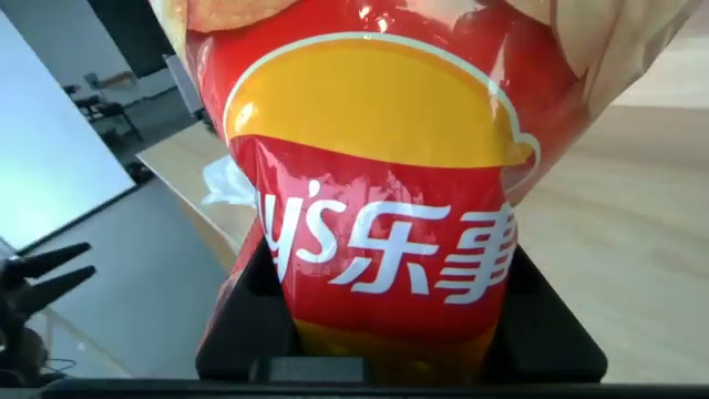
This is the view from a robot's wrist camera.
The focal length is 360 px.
(1) Looking at this photo, is the bag at 377,211 or the surface at 542,207 farther from where the picture was taken?
Solution: The surface at 542,207.
(2) Is the surface at 478,358 in front of the surface at 658,246, as seen from the camera? Answer yes or no.
Solution: Yes.
(3) I'd like the distance from the camera to the surface at 394,90.
Solution: 5.8 cm.
(4) What distance is the surface at 469,186 from the camera at?
Solution: 6.1 cm.
(5) If I'm looking through this camera, how far away is the surface at 533,141?
Solution: 6.4 cm.
